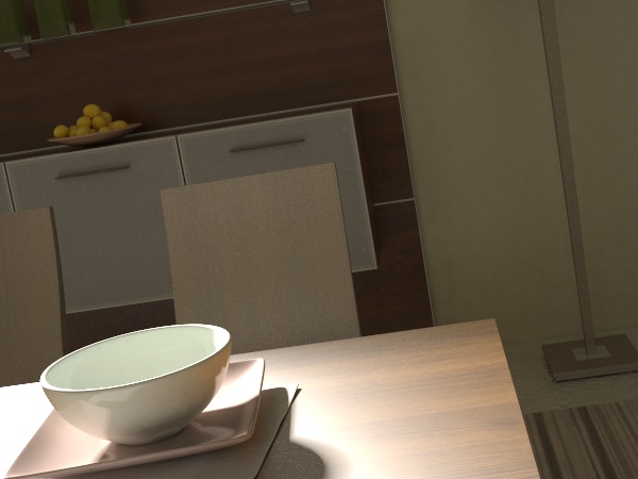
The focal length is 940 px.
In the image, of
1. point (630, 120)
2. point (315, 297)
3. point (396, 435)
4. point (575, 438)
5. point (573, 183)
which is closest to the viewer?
point (396, 435)

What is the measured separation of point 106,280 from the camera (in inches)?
134

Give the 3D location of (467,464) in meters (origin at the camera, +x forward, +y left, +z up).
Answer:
(0.99, -0.15, -0.23)

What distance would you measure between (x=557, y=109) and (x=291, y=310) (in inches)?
66.2

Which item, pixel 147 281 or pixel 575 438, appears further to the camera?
pixel 147 281

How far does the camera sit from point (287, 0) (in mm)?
3221

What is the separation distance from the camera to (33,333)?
1.91 meters

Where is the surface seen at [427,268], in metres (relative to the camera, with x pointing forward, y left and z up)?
(3.67, -0.43, -0.11)

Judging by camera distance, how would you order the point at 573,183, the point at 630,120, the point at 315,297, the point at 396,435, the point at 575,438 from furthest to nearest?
1. the point at 630,120
2. the point at 573,183
3. the point at 575,438
4. the point at 315,297
5. the point at 396,435

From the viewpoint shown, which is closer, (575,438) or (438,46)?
(575,438)

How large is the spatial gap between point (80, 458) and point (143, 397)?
14 centimetres

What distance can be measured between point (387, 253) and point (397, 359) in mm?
2294

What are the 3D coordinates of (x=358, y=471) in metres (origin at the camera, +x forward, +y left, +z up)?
(1.02, -0.04, -0.25)

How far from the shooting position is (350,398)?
4.04 feet

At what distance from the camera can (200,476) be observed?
1.07 meters

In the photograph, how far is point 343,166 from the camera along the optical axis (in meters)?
3.24

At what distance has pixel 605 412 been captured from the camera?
2.92 metres

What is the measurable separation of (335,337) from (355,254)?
1.46 m

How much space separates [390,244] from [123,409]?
2587mm

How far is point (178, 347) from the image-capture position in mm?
1295

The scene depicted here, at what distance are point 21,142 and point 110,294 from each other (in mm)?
746

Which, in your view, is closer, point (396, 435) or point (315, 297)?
point (396, 435)

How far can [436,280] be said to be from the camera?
3.68 metres
